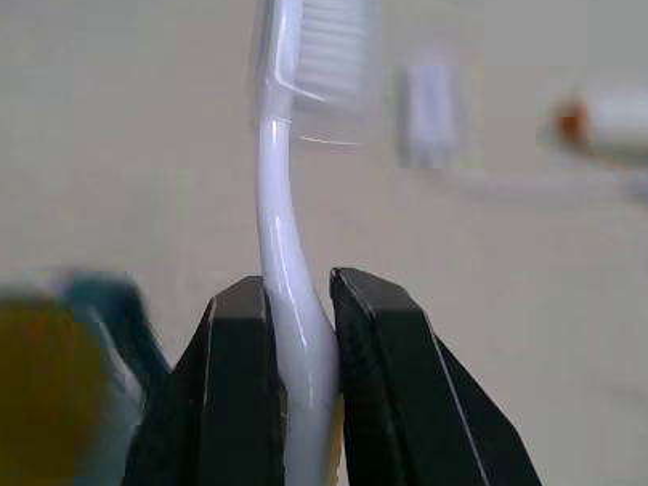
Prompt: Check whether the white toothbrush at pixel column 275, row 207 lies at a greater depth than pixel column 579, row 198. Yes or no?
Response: no

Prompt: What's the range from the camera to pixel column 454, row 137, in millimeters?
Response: ~366 millimeters

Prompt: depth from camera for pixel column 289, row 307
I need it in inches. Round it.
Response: ~4 inches

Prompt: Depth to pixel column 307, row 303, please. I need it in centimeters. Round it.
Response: ~9 centimeters

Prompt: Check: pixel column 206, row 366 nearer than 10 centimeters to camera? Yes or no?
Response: yes

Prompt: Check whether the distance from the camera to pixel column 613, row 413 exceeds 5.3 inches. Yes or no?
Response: yes

